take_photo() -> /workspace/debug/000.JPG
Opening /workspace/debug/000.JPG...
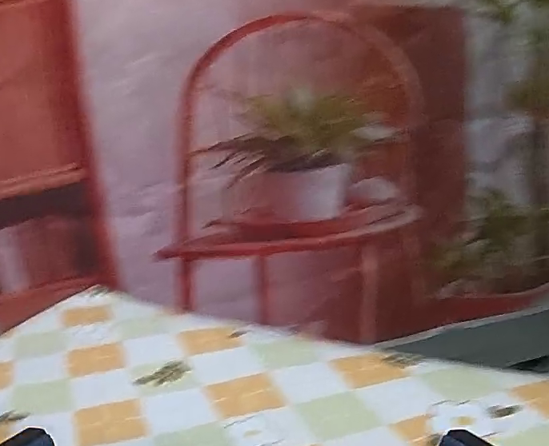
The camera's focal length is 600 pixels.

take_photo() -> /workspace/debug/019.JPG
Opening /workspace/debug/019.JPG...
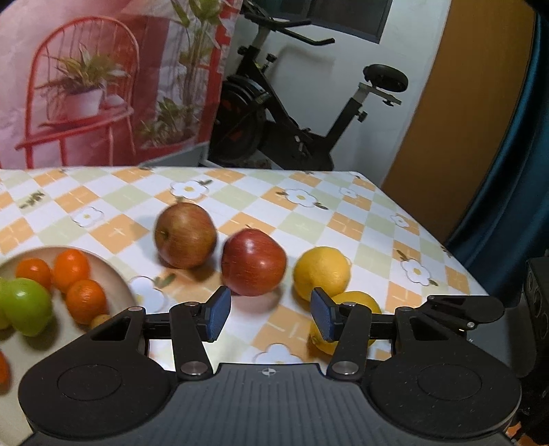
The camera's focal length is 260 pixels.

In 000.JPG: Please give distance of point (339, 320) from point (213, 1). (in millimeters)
575 millimetres

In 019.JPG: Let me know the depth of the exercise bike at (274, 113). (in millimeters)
1155 millimetres

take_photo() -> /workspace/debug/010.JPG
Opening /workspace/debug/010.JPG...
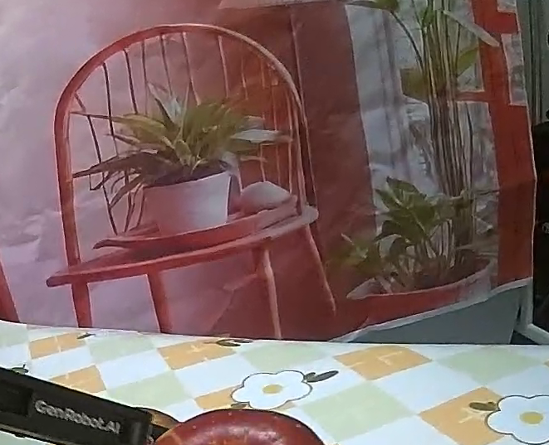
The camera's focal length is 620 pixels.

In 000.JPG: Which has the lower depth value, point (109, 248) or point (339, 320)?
point (109, 248)

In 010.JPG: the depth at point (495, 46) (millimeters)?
1138 millimetres

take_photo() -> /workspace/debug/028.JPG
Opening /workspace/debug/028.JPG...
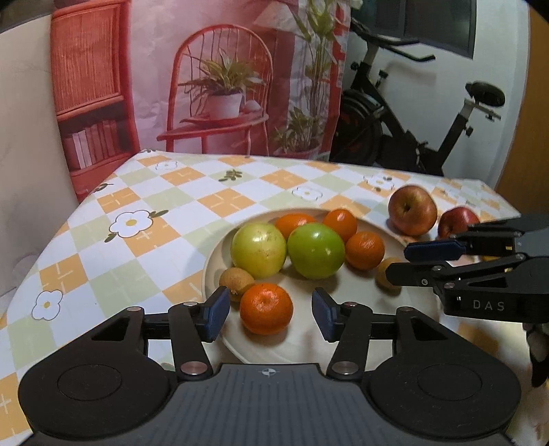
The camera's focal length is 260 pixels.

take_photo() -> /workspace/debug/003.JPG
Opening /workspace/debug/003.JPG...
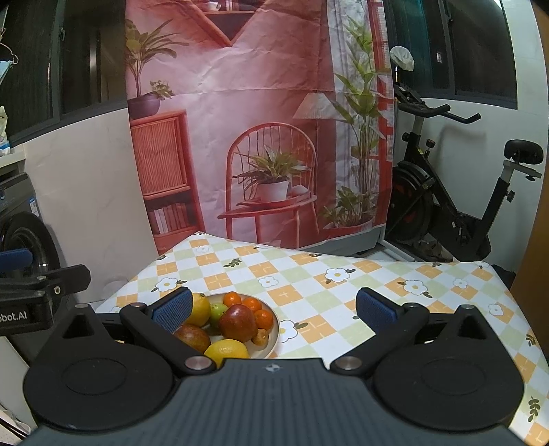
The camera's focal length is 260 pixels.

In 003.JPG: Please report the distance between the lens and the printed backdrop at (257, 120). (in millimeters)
932 millimetres

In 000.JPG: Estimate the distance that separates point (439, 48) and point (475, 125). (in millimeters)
156 millimetres

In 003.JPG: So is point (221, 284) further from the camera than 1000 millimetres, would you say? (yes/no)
no

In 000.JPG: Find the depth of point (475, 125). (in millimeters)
1028 millimetres

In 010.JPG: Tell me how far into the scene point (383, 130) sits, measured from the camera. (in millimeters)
1087 millimetres

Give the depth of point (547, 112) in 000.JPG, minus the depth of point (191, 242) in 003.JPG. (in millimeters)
318 millimetres

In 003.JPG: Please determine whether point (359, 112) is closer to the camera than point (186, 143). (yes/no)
no

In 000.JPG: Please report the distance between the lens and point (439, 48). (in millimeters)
967 millimetres

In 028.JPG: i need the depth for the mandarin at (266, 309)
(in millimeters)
158 millimetres

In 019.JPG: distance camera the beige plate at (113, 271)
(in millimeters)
186 millimetres

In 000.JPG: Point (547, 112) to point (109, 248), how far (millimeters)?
841 millimetres

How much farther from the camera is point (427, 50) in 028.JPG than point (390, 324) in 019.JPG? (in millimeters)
881 millimetres

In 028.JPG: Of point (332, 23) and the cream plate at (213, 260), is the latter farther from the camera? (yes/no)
no

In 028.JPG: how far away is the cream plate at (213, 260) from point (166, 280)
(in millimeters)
51 millimetres

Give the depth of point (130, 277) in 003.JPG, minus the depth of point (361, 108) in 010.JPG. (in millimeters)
177 millimetres

